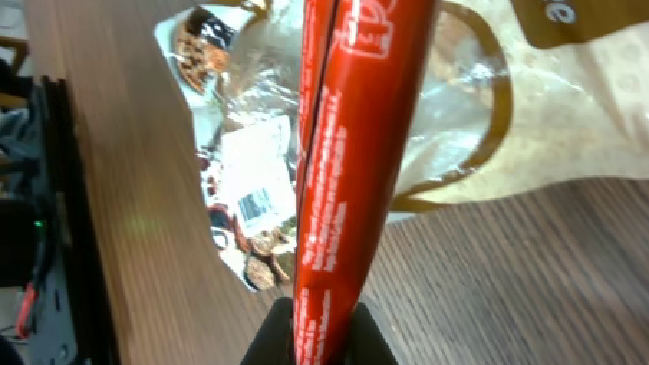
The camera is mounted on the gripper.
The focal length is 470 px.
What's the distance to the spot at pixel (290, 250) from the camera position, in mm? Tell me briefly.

The spot at pixel (290, 250) appears at a camera distance of 203 mm.

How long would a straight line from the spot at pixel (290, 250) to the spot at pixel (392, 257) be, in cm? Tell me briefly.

Straight-line distance, the spot at pixel (290, 250) to the spot at pixel (392, 257): 4.4 cm.

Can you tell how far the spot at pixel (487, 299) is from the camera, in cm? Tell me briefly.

From the lens, the spot at pixel (487, 299) is about 16.8 cm away.

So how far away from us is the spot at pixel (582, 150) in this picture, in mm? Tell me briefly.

The camera is separated from the spot at pixel (582, 150) by 140 mm.

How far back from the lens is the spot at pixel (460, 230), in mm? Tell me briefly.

In this image, the depth of the spot at pixel (460, 230) is roughly 176 mm.

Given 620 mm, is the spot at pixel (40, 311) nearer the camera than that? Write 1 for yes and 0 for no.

1

